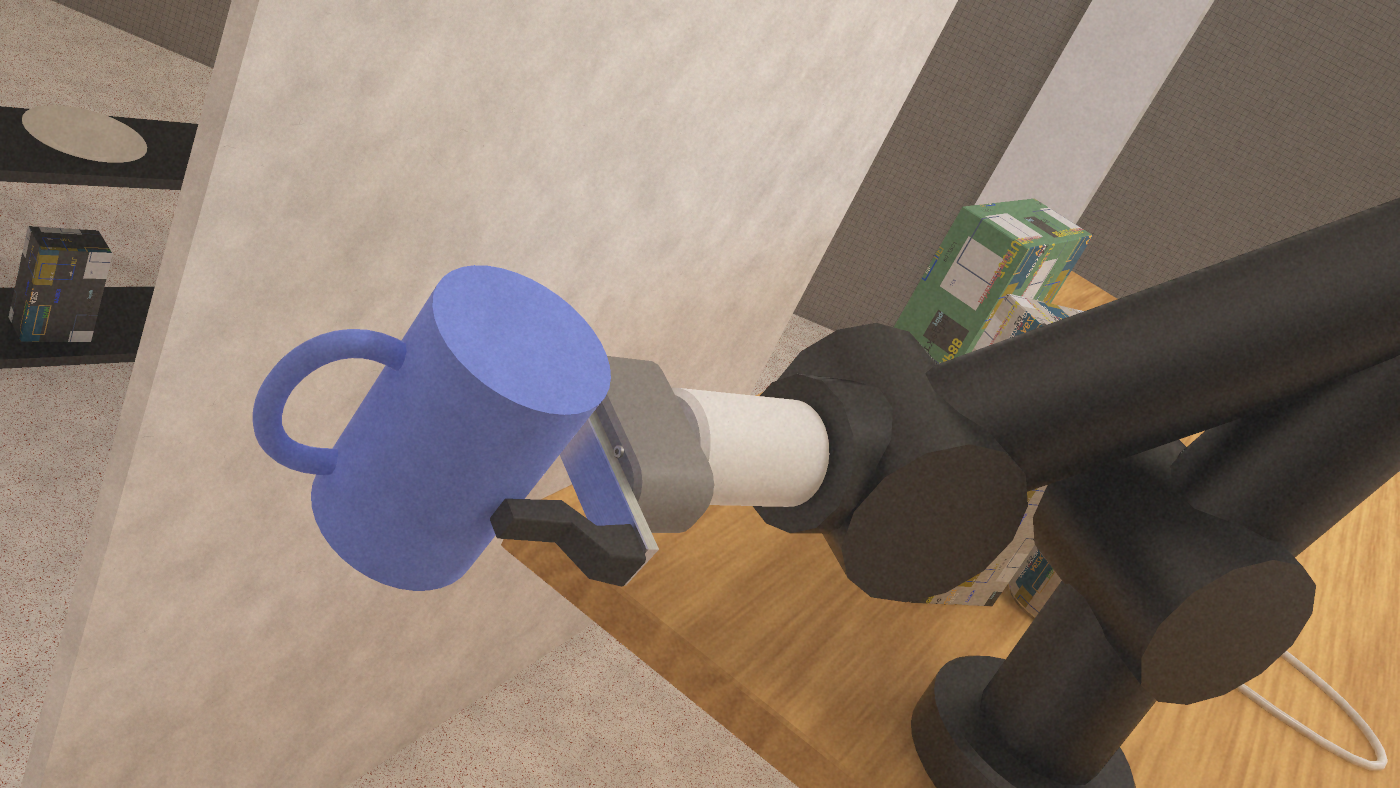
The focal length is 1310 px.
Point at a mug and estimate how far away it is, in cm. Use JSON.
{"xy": [442, 423], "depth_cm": 43.9}
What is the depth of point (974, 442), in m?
0.590
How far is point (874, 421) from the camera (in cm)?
59.3
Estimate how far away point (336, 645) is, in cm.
133.9
